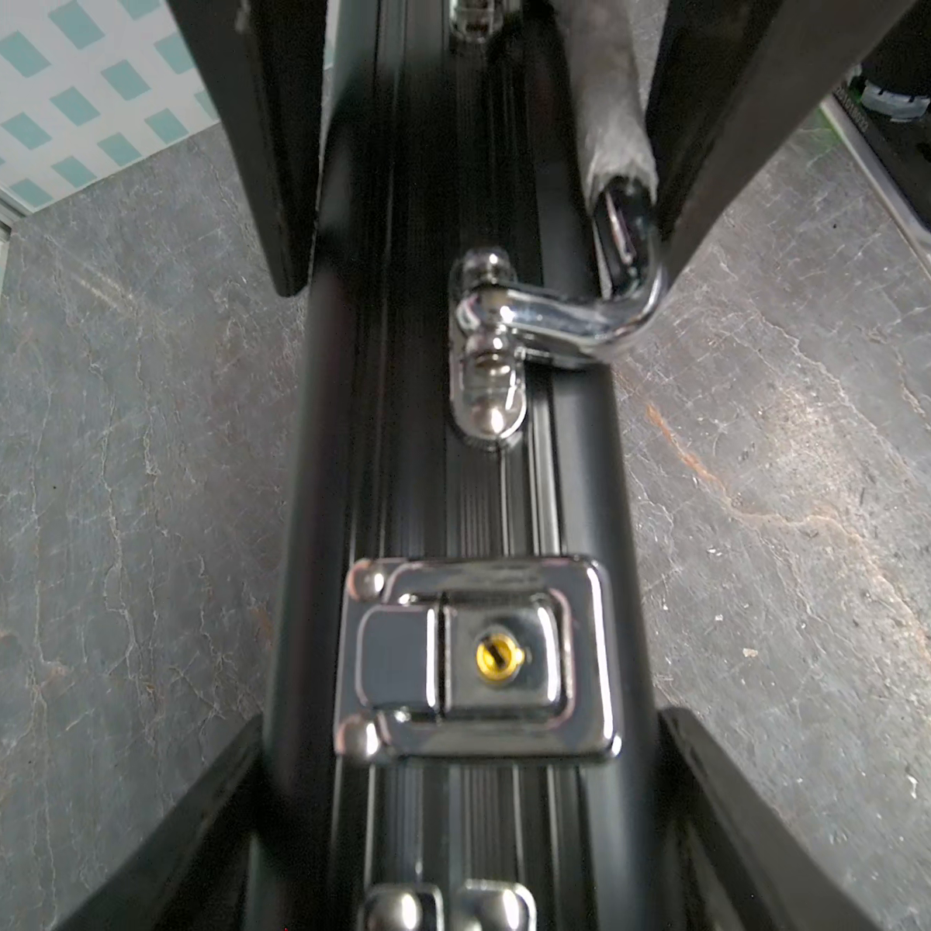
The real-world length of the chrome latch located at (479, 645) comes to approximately 3.9 cm.
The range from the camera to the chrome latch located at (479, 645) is 7.2 cm.
